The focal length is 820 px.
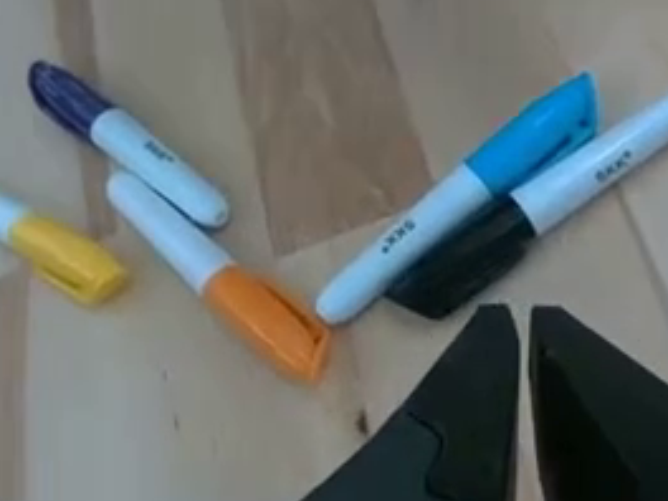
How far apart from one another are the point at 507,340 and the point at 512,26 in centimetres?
15.0

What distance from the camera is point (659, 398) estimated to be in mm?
74

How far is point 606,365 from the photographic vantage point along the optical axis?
0.084 m

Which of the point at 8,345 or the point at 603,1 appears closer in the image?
the point at 603,1

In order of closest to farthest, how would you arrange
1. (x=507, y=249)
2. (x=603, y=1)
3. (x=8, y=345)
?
(x=507, y=249) → (x=603, y=1) → (x=8, y=345)

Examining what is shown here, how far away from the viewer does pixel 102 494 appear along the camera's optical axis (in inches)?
8.44

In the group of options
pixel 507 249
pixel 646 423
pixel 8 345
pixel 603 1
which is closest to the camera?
pixel 646 423

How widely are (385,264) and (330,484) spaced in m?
0.135

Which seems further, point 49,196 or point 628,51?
point 49,196

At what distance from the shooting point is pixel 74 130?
0.255 m

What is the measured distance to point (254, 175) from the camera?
233 millimetres

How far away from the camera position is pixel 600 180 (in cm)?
18.9

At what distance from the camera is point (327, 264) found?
0.215m

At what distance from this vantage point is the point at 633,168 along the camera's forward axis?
0.194 meters

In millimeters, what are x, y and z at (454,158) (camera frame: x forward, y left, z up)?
(213, -32, 24)

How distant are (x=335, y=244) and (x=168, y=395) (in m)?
0.057

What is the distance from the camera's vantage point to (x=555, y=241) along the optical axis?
19.5 cm

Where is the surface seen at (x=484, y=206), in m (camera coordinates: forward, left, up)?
(0.195, -0.037, 0.011)

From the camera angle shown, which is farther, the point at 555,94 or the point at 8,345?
the point at 8,345

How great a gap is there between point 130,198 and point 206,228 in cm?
2.3

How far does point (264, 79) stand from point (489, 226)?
3.52 inches

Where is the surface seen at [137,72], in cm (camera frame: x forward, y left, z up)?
(26.2, 6.0, 5.6)

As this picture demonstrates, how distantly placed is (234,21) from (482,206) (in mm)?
108
